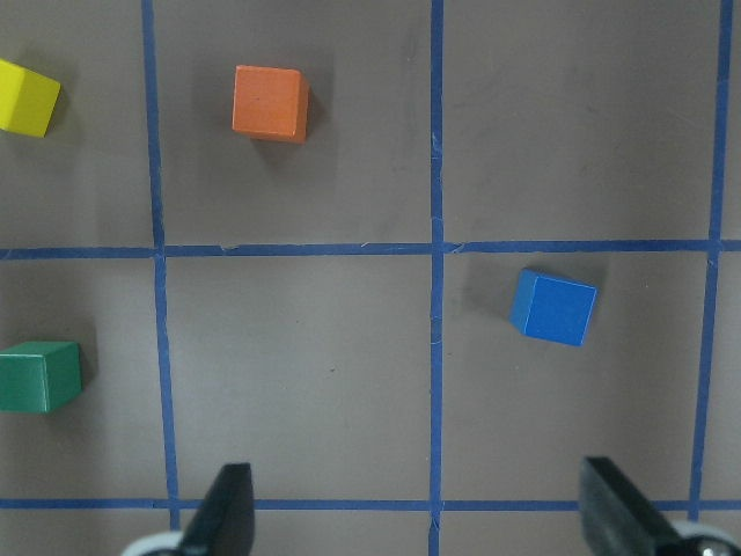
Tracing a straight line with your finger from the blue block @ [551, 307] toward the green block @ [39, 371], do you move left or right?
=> left
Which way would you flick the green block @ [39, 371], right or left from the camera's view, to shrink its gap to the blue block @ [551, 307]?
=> right
